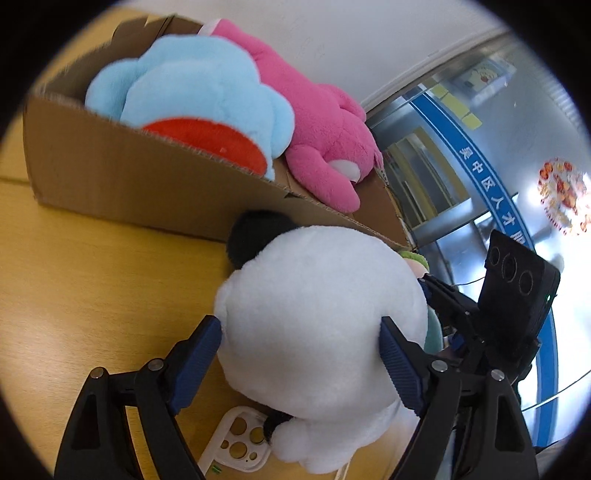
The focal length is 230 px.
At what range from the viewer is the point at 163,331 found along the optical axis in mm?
122

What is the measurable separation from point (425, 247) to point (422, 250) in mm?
17

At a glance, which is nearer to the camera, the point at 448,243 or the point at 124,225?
the point at 124,225

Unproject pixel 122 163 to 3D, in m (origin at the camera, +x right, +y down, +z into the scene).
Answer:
(-0.081, -0.043, 0.077)

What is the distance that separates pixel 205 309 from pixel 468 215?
86.4 cm

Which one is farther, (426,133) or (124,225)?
(426,133)

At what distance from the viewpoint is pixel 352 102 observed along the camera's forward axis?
1.104 feet

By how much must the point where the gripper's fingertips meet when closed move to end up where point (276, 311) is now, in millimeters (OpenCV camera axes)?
(-9, -9, -29)

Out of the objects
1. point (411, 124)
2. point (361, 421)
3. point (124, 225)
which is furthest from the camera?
point (411, 124)

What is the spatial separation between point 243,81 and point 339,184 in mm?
213

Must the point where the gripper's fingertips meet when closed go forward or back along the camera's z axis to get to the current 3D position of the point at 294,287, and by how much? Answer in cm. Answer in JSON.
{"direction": "back", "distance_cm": 2.5}

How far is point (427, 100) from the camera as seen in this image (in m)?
0.72

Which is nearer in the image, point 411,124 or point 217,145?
point 217,145

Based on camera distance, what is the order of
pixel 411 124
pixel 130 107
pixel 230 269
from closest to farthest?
pixel 130 107 < pixel 230 269 < pixel 411 124

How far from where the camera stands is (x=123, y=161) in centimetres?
7.6

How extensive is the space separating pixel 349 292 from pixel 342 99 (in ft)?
1.19

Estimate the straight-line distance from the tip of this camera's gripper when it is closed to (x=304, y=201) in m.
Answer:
0.07

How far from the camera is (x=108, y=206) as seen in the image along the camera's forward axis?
10.2 cm

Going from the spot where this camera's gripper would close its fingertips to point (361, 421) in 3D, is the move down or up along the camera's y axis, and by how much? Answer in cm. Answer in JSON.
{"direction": "down", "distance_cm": 5.9}

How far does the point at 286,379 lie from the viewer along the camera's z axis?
9.7cm

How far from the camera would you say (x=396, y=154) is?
0.86m

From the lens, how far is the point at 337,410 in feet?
0.31

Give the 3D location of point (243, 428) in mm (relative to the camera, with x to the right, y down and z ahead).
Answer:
(-36, 120, 121)

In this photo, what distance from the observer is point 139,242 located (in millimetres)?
133

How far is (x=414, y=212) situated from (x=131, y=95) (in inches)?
36.03

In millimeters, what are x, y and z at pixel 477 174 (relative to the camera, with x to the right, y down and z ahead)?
(668, -294, 601)

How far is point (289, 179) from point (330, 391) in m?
0.26
